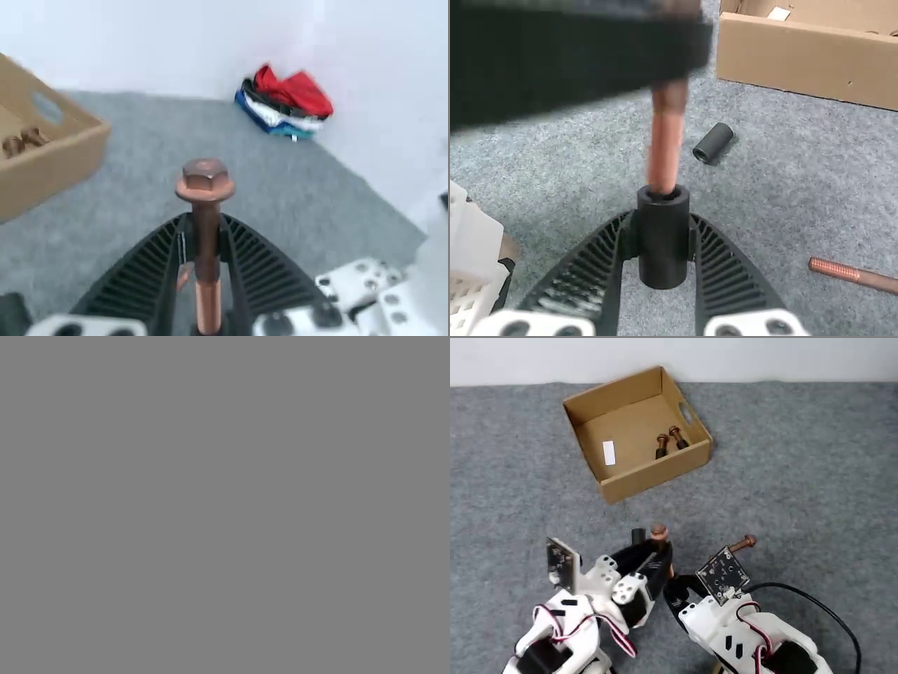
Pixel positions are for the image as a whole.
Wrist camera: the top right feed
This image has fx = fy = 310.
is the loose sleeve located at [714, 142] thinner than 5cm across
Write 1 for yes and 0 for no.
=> 1
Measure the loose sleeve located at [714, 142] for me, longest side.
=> 3.8cm.
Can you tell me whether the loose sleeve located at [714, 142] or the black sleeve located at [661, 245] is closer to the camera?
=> The black sleeve.
